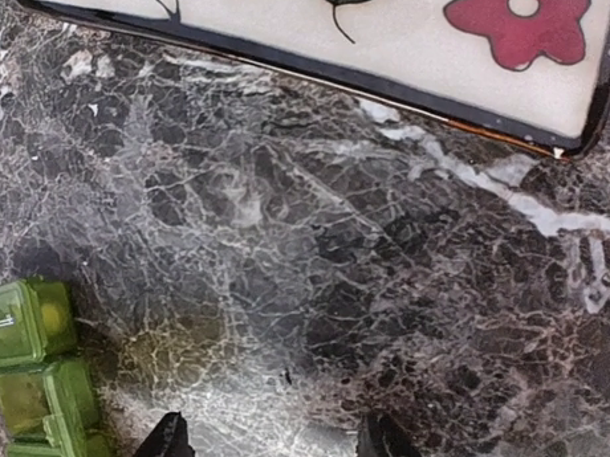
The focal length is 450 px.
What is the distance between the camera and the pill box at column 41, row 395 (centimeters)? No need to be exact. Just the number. 13
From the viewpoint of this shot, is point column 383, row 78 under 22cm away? Yes.
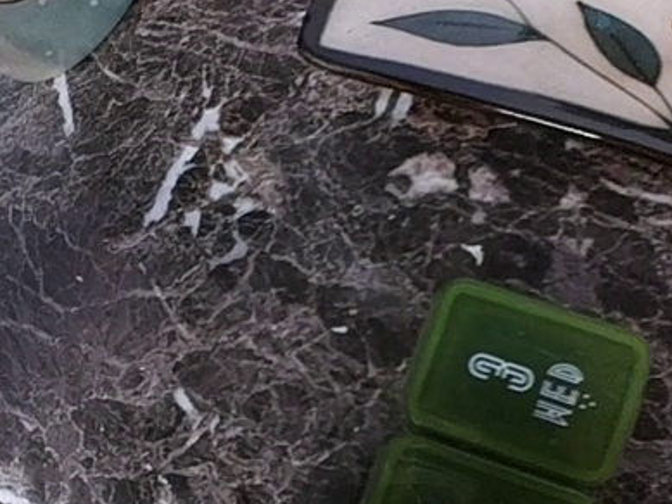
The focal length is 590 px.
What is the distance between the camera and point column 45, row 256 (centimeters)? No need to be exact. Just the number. 18
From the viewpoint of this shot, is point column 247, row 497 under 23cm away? Yes.
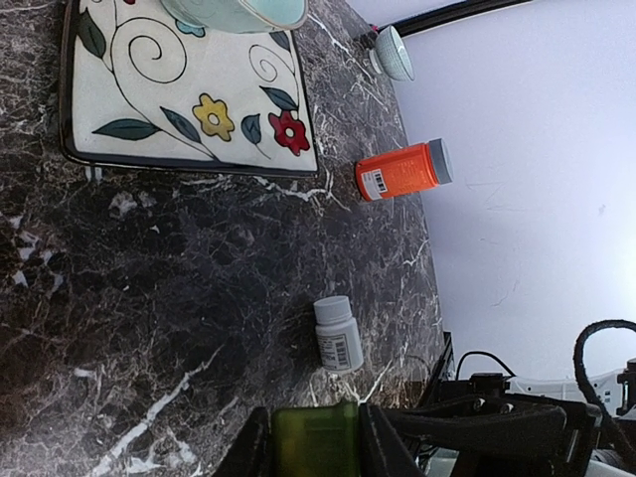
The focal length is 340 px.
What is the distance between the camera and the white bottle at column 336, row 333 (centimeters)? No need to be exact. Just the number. 25
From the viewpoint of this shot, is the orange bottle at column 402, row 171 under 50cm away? Yes.
